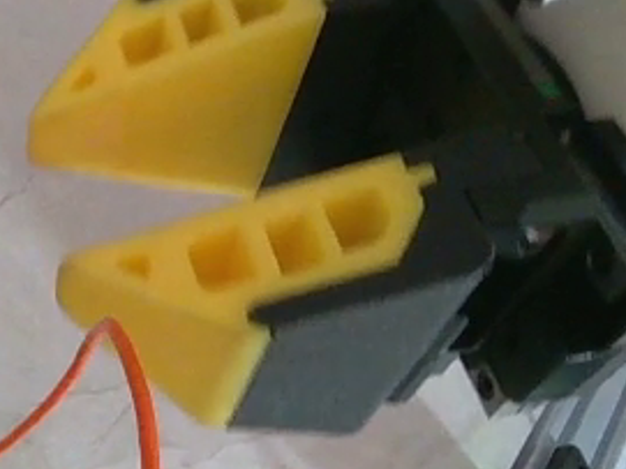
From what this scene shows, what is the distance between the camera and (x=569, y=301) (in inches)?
6.54

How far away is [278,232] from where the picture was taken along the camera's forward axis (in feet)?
0.502

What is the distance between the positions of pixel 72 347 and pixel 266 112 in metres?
0.149

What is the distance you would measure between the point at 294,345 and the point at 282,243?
18 millimetres

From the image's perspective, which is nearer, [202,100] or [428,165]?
[428,165]

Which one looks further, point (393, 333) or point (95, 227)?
point (95, 227)

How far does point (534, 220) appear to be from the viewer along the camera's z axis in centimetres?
15.1

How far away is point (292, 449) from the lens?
0.377 m

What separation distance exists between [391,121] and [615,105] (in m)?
0.048

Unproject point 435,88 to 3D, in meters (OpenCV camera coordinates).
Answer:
(0.023, -0.028, 0.182)

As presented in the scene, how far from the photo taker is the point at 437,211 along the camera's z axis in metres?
0.151

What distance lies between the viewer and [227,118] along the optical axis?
189 mm

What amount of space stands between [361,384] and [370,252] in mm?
30

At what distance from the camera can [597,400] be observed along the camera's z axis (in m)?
0.627

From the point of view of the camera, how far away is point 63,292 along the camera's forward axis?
15.4cm

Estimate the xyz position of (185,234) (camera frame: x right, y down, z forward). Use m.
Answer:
(-0.021, 0.000, 0.151)

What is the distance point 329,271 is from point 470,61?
0.169 ft

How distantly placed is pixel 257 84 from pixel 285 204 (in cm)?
4.1

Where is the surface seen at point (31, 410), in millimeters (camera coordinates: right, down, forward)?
(-90, 57, 283)

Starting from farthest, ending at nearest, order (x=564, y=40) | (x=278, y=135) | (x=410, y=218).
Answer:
(x=278, y=135) > (x=564, y=40) > (x=410, y=218)

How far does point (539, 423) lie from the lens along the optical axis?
55.3cm

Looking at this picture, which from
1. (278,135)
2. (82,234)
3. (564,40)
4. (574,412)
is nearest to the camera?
(564,40)

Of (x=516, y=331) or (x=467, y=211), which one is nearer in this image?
(x=467, y=211)
